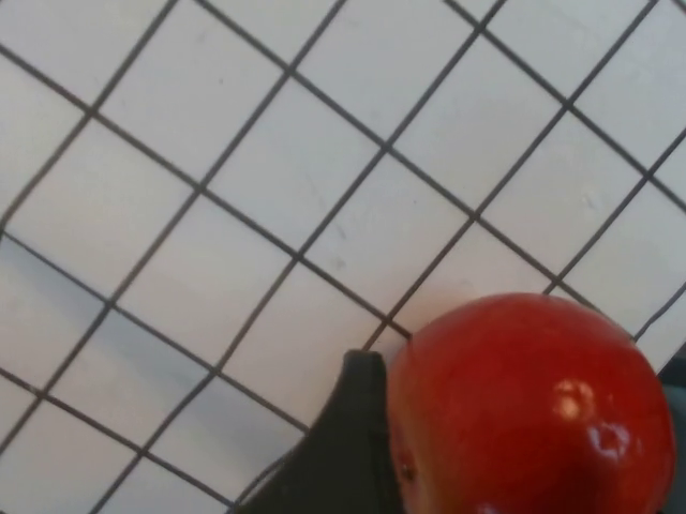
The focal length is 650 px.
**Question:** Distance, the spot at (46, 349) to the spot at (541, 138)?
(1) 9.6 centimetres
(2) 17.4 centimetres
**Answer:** 2

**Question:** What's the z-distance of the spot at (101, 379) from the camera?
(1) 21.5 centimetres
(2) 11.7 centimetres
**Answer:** 1

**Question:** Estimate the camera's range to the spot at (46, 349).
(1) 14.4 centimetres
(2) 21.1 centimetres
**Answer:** 2

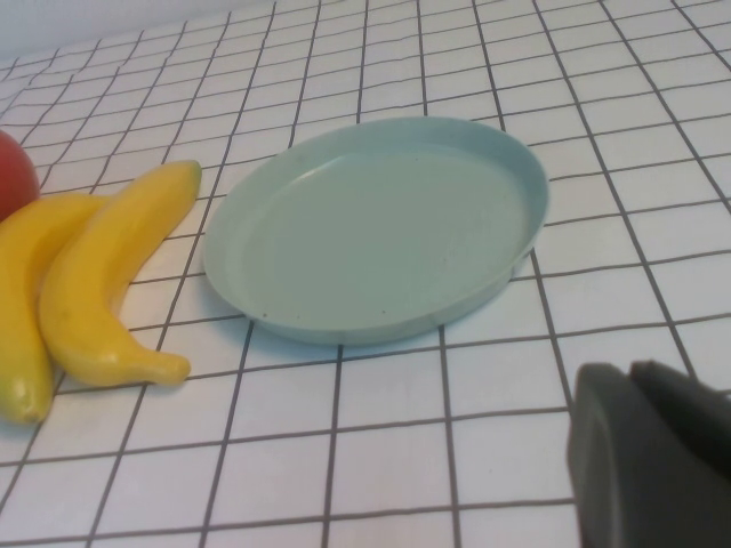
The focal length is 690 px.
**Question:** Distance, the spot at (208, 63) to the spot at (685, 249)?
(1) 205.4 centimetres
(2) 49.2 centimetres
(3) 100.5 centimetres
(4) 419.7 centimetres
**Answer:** 2

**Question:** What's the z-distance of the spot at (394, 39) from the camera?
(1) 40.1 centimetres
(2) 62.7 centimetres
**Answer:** 2

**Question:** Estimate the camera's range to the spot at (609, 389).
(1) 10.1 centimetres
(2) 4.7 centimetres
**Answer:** 1

